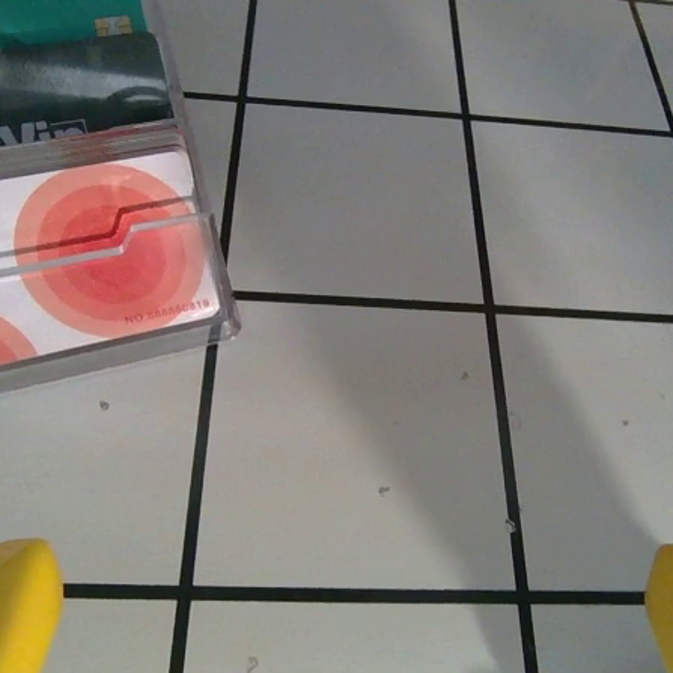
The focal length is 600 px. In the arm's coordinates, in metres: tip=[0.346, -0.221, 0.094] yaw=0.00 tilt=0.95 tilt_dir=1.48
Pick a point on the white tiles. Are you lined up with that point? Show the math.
White tiles: at (348, 443)
Where the gripper would land if lowered straight down: (313, 614)
Gap right in the picture ≈ 0.010 m
Gap up in the picture ≈ 0.051 m
Picture right, in the arm's axes = (cos(yaw), sin(yaw)) = (cos(0.00), sin(0.00)) = (1.000, 0.000)
Picture up, in the arm's axes = (-sin(yaw), cos(yaw)) = (0.000, 1.000)
Move = gap right · picture right + gap up · picture up = 0.010 · (1.000, 0.000) + 0.051 · (0.000, 1.000) = (0.010, 0.051) m
Target = tip + move = (0.346, -0.221) + (0.010, 0.051) = (0.356, -0.170) m
Length of the move = √(0.010² + 0.051²) = 0.052 m
Lined up (within 0.02 m)? 0.052 ≥ 0.02, so no
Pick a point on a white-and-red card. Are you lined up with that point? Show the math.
White-and-red card: at (92, 247)
Where the gripper would land if lowered straight down: (313, 614)
Gap right in the picture ≈ -0.070 m
Gap up in the picture ≈ 0.094 m
Picture right, in the arm's axes = (cos(yaw), sin(yaw)) = (cos(0.00), sin(0.00)) = (1.000, 0.000)
Picture up, in the arm's axes = (-sin(yaw), cos(yaw)) = (0.000, 1.000)
Move = gap right · picture right + gap up · picture up = -0.070 · (1.000, 0.000) + 0.094 · (0.000, 1.000) = (-0.070, 0.094) m
Target = tip + move = (0.346, -0.221) + (-0.070, 0.094) = (0.276, -0.127) m
Length of the move = √((-0.070)² + 0.094²) = 0.117 m
Lined up (within 0.02 m)? 0.117 ≥ 0.02, so no
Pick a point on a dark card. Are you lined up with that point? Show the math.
Dark card: at (15, 104)
Where the gripper would land if lowered straight down: (313, 614)
Gap right in the picture ≈ -0.098 m
Gap up in the picture ≈ 0.136 m
Picture right, in the arm's axes = (cos(yaw), sin(yaw)) = (cos(0.00), sin(0.00)) = (1.000, 0.000)
Picture up, in the arm's axes = (-sin(yaw), cos(yaw)) = (0.000, 1.000)
Move = gap right · picture right + gap up · picture up = -0.098 · (1.000, 0.000) + 0.136 · (0.000, 1.000) = (-0.098, 0.136) m
Target = tip + move = (0.346, -0.221) + (-0.098, 0.136) = (0.248, -0.085) m
Length of the move = √((-0.098)² + 0.136²) = 0.168 m
Lined up (within 0.02 m)? 0.168 ≥ 0.02, so no
